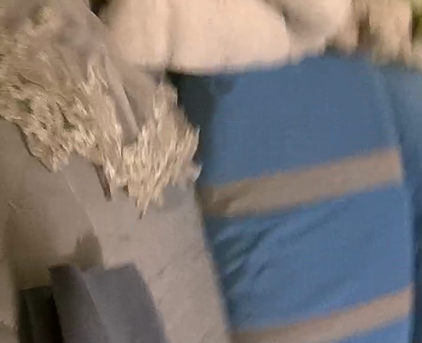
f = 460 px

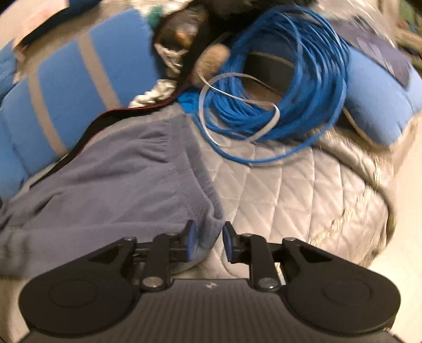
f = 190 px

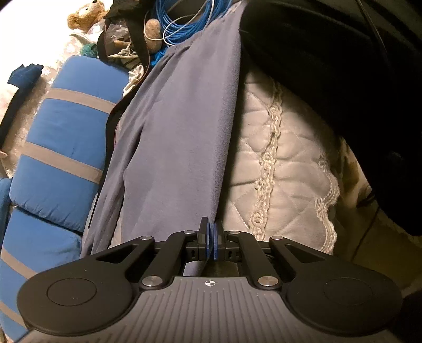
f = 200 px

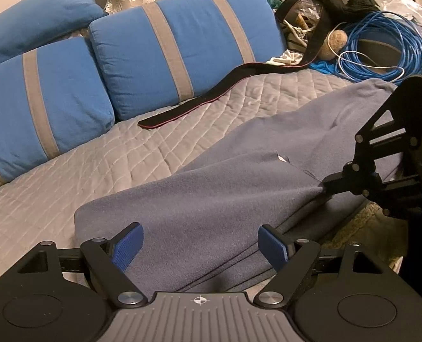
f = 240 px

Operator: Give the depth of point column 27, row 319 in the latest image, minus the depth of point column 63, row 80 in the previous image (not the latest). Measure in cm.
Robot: -44.3 centimetres.
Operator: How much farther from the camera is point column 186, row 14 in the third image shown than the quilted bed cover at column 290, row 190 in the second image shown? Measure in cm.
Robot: 23.0 centimetres.
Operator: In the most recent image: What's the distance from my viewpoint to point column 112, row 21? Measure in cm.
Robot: 52.9 centimetres.
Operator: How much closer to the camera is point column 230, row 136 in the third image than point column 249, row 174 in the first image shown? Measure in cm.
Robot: 39.3 centimetres.
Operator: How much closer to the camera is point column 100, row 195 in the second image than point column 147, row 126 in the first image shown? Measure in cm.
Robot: 6.1 centimetres.
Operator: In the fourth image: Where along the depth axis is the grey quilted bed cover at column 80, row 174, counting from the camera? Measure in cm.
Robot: 41.8 centimetres.
